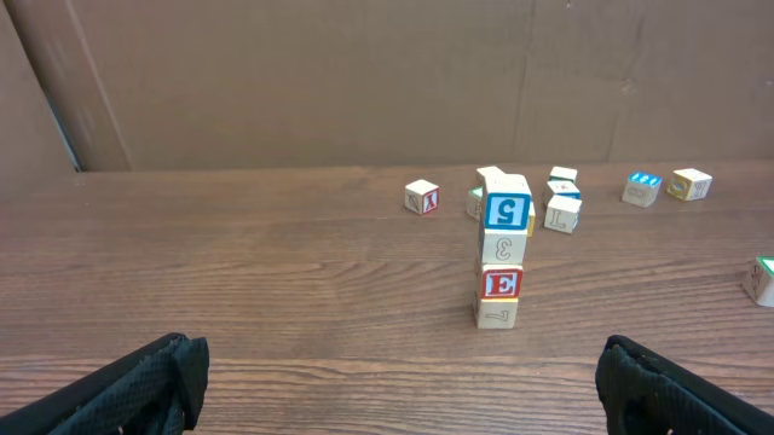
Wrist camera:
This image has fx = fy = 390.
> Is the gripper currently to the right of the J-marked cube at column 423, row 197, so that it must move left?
no
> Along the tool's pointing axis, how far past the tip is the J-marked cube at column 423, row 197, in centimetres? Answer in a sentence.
Measured along the approach axis, the fingertips are short of the J-marked cube at column 423, row 197 by 36.2 centimetres.
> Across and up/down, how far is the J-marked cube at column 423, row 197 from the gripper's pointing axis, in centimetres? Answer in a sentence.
The sideways and vertical offset from the gripper's axis to the J-marked cube at column 423, row 197 is 4.1 centimetres to the right and 11.2 centimetres down.
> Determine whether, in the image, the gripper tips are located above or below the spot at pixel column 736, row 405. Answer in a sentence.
In the image, the gripper tips are above the spot at pixel column 736, row 405.
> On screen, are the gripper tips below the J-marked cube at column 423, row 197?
Yes.
